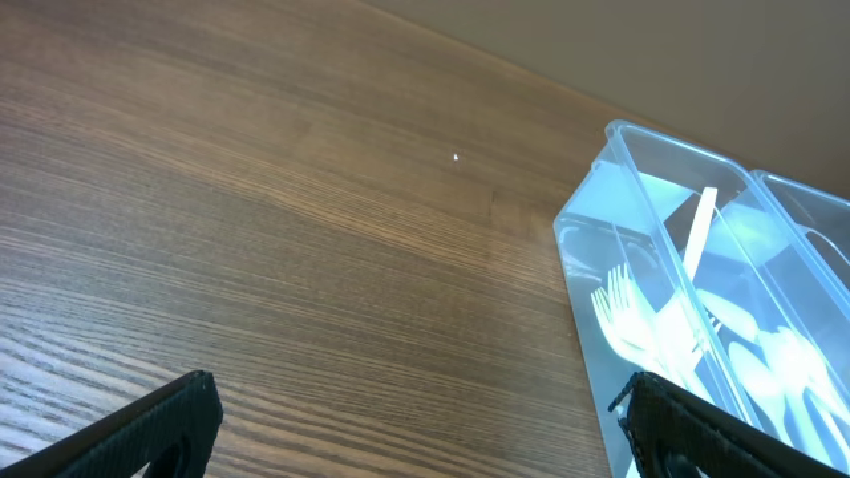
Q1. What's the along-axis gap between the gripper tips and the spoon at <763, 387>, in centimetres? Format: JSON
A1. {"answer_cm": 17.0}

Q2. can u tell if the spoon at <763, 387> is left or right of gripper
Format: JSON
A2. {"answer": "right"}

